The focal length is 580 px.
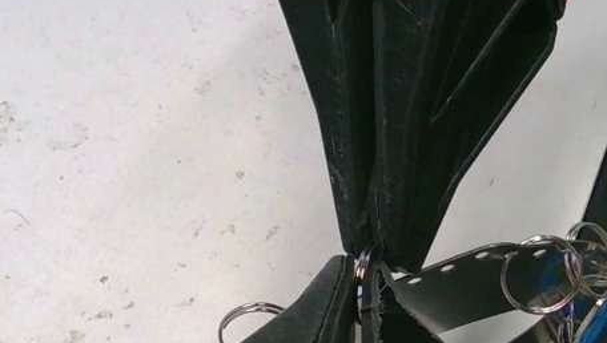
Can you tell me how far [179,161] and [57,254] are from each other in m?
0.084

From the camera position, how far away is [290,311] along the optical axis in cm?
10.4

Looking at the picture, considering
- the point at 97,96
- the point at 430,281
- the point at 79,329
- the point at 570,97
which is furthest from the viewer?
the point at 97,96

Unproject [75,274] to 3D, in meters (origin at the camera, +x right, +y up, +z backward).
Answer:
(-0.121, -0.056, -0.325)

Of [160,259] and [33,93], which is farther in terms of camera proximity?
[33,93]

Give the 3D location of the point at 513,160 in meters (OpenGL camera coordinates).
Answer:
(0.129, 0.007, -0.341)

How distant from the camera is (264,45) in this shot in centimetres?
41.1

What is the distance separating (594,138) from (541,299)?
21.4 cm

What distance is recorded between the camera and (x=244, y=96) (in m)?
0.386

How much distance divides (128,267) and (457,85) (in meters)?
0.241

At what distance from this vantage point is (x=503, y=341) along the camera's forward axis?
280mm

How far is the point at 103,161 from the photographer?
1.199ft

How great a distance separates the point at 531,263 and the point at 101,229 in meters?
0.250

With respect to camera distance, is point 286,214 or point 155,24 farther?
point 155,24

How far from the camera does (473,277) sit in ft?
0.541

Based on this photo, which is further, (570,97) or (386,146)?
(570,97)

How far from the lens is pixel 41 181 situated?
0.362 meters

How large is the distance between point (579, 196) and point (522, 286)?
0.184m

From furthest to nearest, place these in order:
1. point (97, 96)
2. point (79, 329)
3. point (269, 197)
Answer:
point (97, 96), point (269, 197), point (79, 329)

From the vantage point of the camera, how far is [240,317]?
0.302 metres

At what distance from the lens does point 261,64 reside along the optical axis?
0.401 metres

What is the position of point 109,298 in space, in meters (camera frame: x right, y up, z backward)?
(-0.101, -0.067, -0.315)

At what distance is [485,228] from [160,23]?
10.61 inches
